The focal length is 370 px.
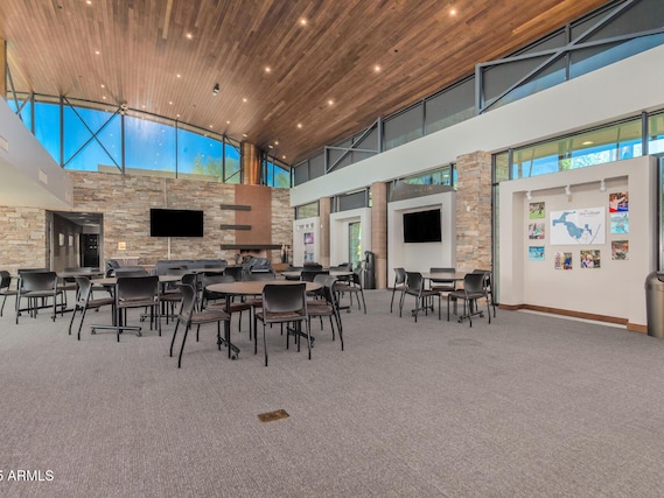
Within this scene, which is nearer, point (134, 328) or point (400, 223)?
point (134, 328)

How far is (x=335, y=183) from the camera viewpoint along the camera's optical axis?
43.7 feet

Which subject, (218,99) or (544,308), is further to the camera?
(218,99)

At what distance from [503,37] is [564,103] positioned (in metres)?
1.71

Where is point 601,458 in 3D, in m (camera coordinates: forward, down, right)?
(2.09, 1.20, 1.54)

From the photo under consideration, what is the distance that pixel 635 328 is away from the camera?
5.29 meters

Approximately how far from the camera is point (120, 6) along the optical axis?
7109 millimetres

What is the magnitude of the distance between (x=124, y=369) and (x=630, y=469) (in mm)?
4144

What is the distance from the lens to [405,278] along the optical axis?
6915 mm

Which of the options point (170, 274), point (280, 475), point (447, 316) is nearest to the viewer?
point (280, 475)

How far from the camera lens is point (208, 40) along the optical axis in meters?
7.84

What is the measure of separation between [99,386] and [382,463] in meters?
2.62

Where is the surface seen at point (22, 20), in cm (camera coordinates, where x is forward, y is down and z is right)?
(781, -463, -625)

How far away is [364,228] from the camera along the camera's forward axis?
11.7m

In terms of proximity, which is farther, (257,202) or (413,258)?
(257,202)

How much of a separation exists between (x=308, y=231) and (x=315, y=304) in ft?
34.2

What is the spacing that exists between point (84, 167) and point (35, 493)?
14.2m

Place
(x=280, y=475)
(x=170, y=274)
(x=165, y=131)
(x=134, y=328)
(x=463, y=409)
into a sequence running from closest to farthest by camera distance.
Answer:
(x=280, y=475), (x=463, y=409), (x=134, y=328), (x=170, y=274), (x=165, y=131)

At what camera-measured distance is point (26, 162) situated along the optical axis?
7.39 metres

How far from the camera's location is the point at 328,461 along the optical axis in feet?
6.96

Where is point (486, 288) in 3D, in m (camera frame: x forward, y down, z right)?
(6.36, 0.68, 2.65)

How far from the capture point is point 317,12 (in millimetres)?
6414

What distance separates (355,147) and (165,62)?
19.5ft
